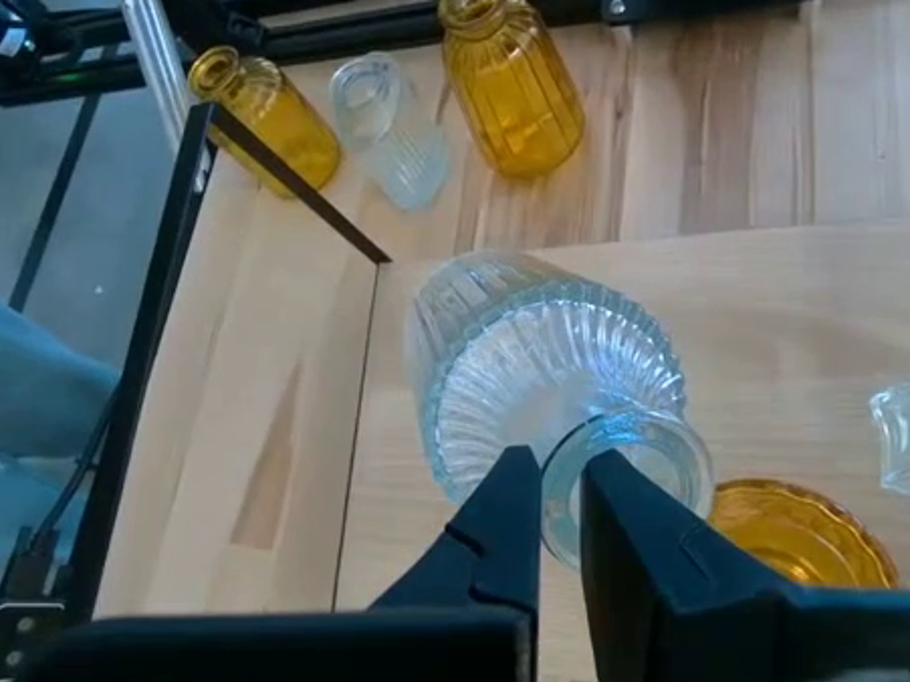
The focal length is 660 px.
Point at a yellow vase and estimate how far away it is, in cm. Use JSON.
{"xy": [513, 87], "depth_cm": 34.1}
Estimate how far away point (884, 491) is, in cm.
24.9
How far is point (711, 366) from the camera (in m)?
0.284
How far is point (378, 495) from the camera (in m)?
0.366
